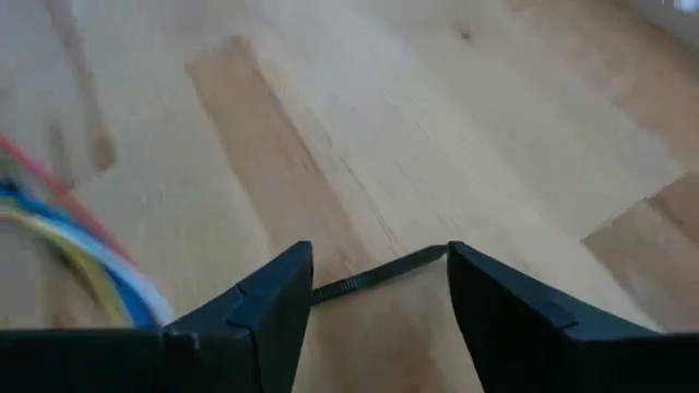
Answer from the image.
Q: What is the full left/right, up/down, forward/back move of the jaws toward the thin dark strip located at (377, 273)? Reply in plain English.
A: 0.2 cm to the left, 0.9 cm down and 0.5 cm forward to reach the thin dark strip located at (377, 273).
